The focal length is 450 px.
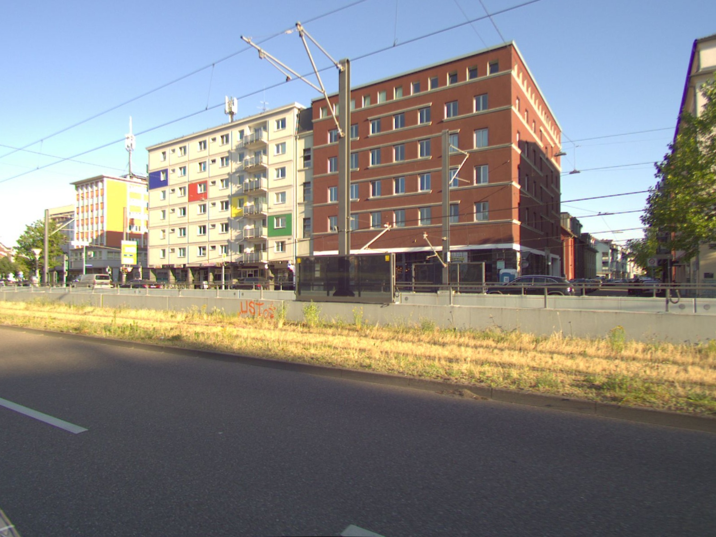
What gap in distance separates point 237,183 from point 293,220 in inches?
421

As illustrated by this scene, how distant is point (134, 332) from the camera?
9.82 metres

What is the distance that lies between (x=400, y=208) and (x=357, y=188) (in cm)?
538

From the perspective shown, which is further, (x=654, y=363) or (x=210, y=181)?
(x=210, y=181)

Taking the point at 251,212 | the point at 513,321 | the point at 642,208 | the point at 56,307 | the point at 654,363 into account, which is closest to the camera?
the point at 654,363

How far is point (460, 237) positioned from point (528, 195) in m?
8.99

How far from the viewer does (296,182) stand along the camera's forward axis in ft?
165

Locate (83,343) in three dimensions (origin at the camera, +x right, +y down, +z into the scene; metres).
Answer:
(-5.96, 1.59, 9.28)

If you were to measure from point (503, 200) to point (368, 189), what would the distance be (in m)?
13.2

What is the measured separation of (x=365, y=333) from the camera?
1035 cm

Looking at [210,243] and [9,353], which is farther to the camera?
[210,243]

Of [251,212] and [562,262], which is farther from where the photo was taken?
[562,262]

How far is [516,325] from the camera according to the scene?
31.6ft

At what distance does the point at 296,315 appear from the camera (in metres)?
12.6

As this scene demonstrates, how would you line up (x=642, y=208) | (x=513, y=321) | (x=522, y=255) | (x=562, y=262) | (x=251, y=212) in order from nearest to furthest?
(x=513, y=321) < (x=642, y=208) < (x=522, y=255) < (x=251, y=212) < (x=562, y=262)

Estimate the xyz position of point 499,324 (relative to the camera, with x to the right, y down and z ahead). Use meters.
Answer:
(2.94, 1.14, 9.64)

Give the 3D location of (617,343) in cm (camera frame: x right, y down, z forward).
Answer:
(451, 127, 817)

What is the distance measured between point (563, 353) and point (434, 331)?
8.67ft

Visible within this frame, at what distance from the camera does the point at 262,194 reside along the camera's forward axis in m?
53.2

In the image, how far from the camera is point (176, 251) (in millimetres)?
61488

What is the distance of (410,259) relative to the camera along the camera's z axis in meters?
44.6

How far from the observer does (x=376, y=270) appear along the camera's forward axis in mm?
11394

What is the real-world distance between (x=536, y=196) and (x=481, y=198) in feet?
37.4
